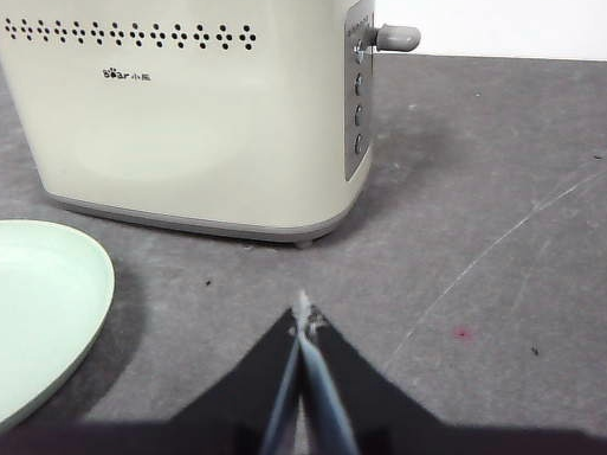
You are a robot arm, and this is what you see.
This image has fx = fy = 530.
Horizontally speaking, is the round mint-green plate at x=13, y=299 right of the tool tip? No.
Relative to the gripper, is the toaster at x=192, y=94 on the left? Yes.
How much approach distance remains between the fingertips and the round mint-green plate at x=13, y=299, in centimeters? In the gripper's forward direction, the gap from the tips to the round mint-green plate at x=13, y=299 measures 17.5 centimeters.
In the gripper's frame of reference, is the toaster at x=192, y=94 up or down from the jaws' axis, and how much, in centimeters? The TCP, moving up or down in the gripper's own frame to center on the toaster at x=192, y=94, needs to go 2.7 centimeters up.
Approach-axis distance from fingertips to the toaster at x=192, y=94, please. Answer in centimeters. The forward distance from the fingertips along the gripper's axis to the toaster at x=192, y=94 is 20.2 centimeters.
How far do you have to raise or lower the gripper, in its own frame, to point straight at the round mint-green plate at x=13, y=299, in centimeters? The up/down move of the end effector in its own frame that lines it up with the round mint-green plate at x=13, y=299 is 9.4 centimeters down.
